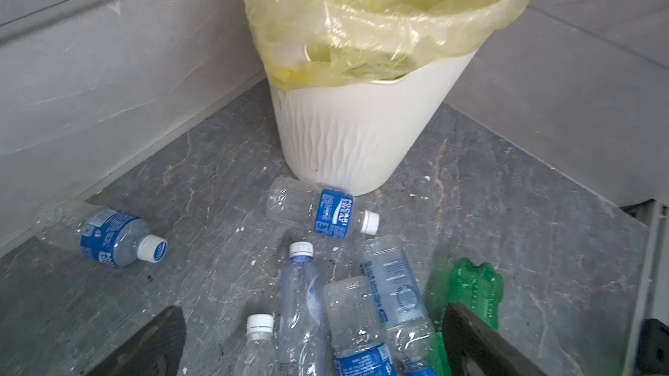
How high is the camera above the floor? 399 millimeters.
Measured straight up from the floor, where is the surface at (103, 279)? 0 millimeters.
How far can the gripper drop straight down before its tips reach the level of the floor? 292 millimeters.
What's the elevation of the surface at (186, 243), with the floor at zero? 0 millimeters.
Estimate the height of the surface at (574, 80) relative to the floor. 111 millimeters.
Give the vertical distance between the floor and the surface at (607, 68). 145 millimeters.
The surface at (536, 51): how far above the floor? 125 millimeters.
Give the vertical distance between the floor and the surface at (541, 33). 152 millimeters.
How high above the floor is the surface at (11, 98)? 154 millimeters.
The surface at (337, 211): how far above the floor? 63 millimeters.
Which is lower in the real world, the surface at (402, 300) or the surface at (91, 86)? The surface at (402, 300).
